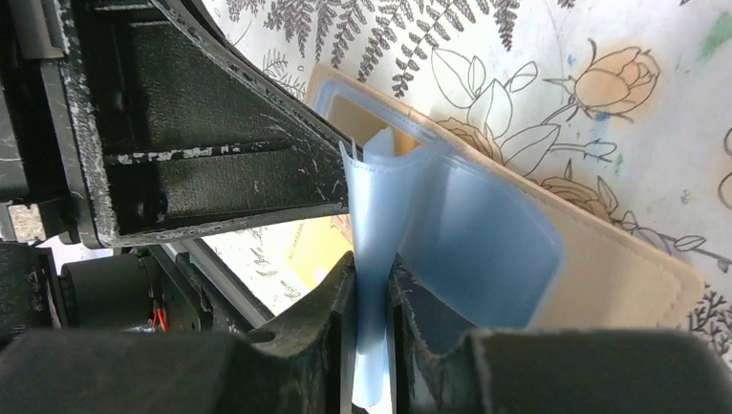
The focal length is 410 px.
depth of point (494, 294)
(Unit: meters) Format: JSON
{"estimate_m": 0.123}
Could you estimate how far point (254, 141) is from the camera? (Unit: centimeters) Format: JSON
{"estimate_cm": 12.4}
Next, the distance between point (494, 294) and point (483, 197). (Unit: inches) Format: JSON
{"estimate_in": 1.2}
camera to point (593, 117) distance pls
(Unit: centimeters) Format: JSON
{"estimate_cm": 10.9}
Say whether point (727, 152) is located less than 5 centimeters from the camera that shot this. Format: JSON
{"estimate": false}
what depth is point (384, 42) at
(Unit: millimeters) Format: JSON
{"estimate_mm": 159}
